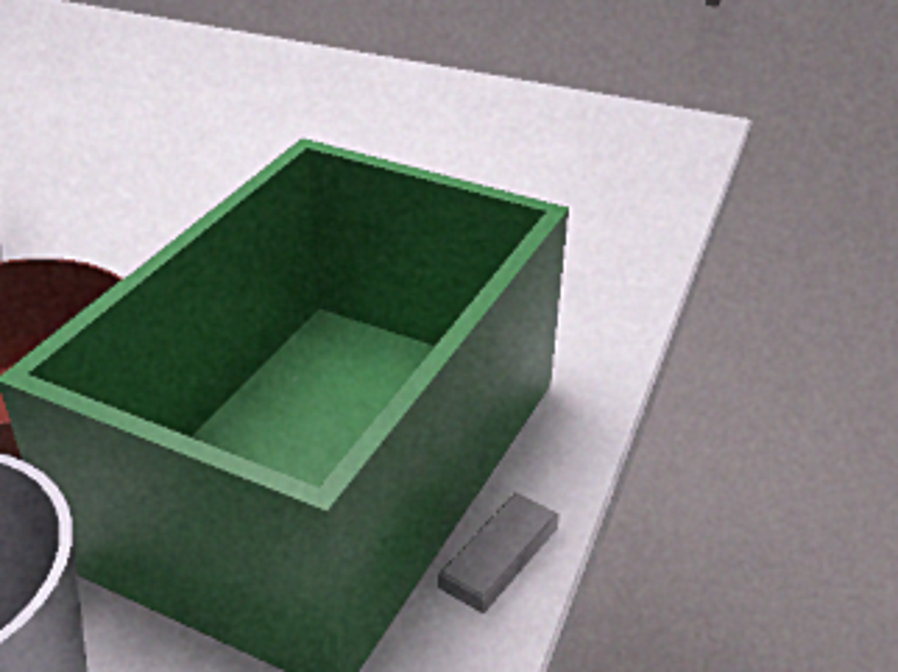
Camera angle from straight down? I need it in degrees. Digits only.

52

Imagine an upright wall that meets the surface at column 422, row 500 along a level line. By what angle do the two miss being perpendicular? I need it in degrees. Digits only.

90

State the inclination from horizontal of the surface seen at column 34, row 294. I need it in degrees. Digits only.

87

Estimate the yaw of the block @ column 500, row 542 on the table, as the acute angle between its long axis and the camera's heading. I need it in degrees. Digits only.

34

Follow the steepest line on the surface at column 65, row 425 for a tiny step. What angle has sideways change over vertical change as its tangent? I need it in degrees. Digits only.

1

